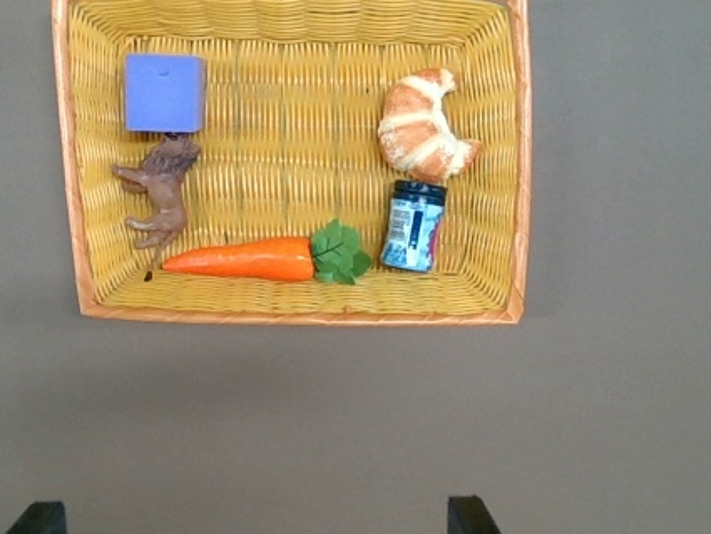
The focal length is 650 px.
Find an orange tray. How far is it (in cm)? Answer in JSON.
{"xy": [516, 151], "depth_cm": 54.9}
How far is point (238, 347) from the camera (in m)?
0.635
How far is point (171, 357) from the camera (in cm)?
63.7
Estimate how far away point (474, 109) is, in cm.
58.1
